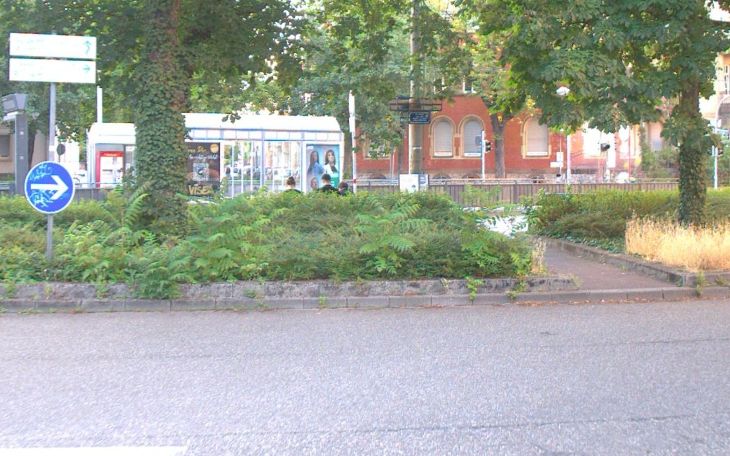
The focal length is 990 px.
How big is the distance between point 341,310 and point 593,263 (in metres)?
5.40

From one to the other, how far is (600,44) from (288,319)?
6.78 meters

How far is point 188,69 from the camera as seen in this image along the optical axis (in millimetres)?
13789

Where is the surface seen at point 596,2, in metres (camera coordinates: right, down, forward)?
(3.36, -3.13, 14.42)

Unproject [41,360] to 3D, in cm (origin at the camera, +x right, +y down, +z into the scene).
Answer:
(-264, 103, 799)

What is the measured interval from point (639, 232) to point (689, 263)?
1.65m

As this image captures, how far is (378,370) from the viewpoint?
7.58m

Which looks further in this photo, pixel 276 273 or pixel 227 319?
pixel 276 273

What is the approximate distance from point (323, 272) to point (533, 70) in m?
4.87

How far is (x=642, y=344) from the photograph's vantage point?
870 cm

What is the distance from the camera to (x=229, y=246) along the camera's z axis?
38.5 ft

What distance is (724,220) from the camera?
1733cm

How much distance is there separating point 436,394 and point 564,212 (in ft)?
41.4

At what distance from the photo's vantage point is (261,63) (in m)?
14.5

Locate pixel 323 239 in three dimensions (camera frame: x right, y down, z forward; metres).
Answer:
(-0.51, 0.12, 11.92)

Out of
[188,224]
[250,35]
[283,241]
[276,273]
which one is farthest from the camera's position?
[250,35]

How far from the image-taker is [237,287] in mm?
11479

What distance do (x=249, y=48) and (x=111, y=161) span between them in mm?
22607

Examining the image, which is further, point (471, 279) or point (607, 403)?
point (471, 279)

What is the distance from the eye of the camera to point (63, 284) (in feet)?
37.1

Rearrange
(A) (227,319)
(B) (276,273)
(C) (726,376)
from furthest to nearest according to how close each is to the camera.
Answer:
(B) (276,273), (A) (227,319), (C) (726,376)

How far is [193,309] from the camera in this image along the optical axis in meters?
11.2

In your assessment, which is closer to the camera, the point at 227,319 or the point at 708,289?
the point at 227,319
